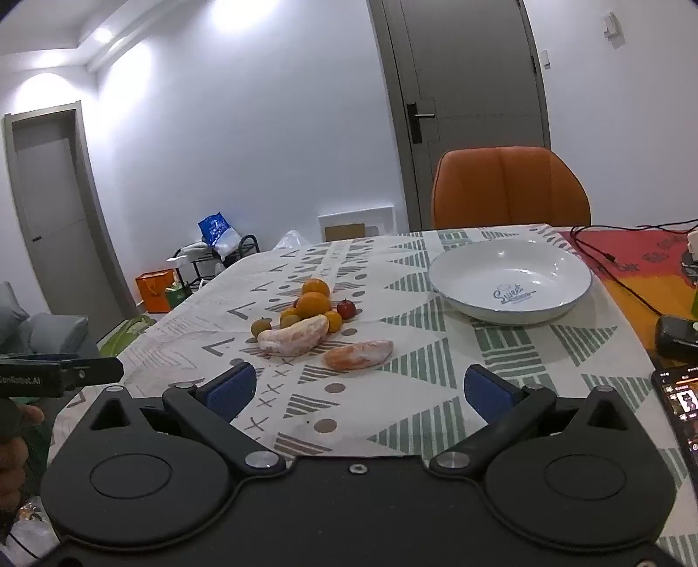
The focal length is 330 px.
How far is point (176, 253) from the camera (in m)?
2.12
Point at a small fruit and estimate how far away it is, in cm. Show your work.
Position in the image: (313, 304)
Edges: (296, 308), (329, 299)
Span in pixels = √((329 − 296)² + (308 − 299)²) = 34 px
Physical span ≈ 4.2 cm
Distance from the camera = focal length × physical span ÷ span in pixels = 330 × 4.2 ÷ 34 = 40.8 cm
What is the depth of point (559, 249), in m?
0.38
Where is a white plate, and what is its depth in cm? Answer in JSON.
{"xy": [502, 282], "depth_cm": 40.3}
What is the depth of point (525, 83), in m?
1.37
